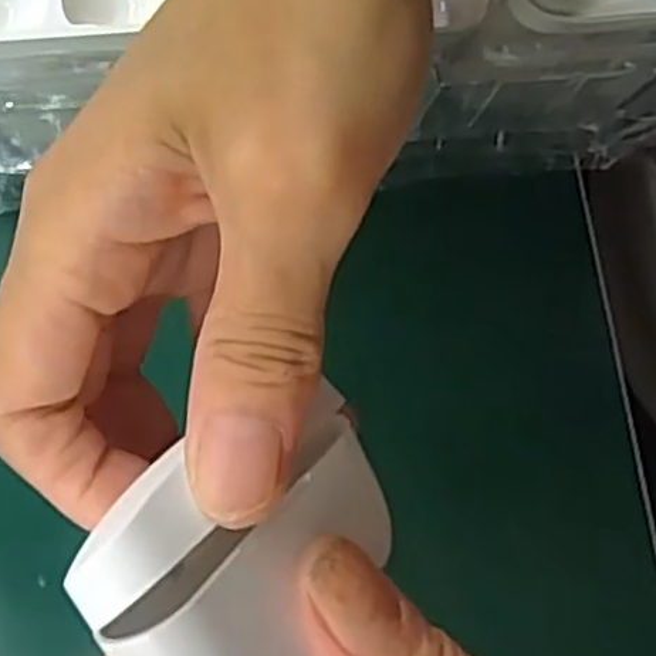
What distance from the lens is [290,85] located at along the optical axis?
136 mm

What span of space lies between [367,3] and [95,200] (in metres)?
0.06

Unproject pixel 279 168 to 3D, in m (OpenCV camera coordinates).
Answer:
(-0.008, -0.024, 0.134)

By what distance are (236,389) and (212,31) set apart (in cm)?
5.9

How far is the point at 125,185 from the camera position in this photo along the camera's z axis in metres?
0.14

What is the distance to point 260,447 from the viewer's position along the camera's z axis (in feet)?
0.49

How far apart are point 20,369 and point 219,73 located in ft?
0.20

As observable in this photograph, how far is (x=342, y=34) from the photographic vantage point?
0.14 meters

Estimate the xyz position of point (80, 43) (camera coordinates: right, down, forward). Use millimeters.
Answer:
(-61, -71, 211)

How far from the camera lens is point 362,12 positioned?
0.14 m

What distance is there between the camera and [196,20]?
143mm

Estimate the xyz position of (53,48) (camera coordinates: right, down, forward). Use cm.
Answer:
(-6.8, -7.0, 21.1)

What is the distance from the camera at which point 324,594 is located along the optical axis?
0.511ft

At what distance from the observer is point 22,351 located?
15.3 cm

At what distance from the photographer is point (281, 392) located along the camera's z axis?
0.15 metres
